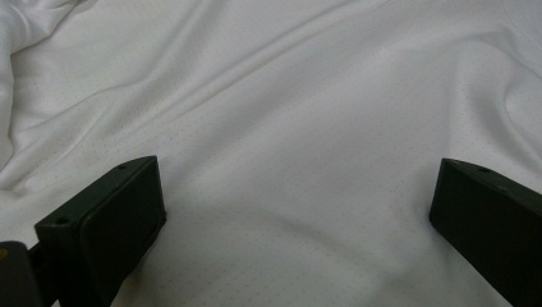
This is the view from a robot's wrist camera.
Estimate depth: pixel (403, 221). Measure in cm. Roughly 9 cm from the viewpoint.
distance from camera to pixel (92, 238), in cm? It's about 6 cm away.
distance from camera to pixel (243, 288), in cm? Close to 9 cm.
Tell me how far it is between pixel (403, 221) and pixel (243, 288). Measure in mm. Roughly 57 mm in a straight line.
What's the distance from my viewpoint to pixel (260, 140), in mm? Estimated at 110 mm.
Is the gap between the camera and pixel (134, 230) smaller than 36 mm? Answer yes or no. no
